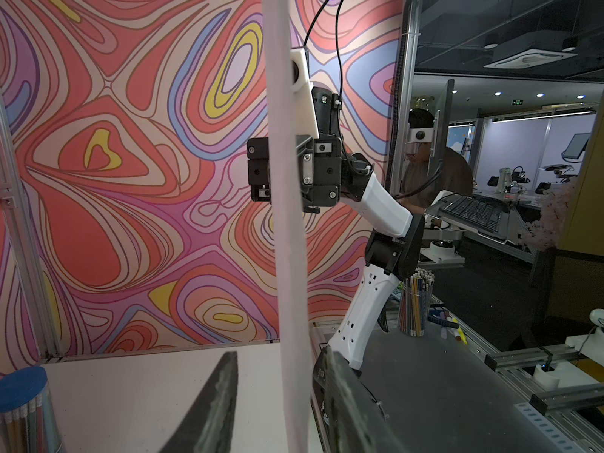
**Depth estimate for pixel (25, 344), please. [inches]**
24.8 in or so.

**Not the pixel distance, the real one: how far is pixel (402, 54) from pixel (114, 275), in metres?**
Somewhere around 0.980 m.

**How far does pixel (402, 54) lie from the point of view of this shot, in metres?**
0.692 m, roughly.

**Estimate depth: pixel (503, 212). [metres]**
About 0.778 m.

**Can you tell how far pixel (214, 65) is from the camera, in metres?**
0.607 m.

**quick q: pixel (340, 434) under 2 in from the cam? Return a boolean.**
false

